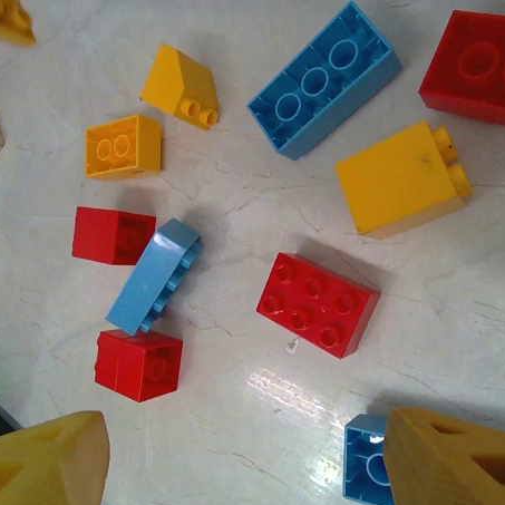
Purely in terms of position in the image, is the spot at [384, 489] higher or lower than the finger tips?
lower
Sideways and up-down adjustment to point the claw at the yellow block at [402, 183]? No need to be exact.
right: 61 mm; up: 28 mm
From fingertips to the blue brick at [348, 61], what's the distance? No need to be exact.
around 173 mm
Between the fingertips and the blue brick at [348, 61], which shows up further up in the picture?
the blue brick at [348, 61]
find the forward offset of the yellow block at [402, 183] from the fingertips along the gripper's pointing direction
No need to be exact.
around 95 mm
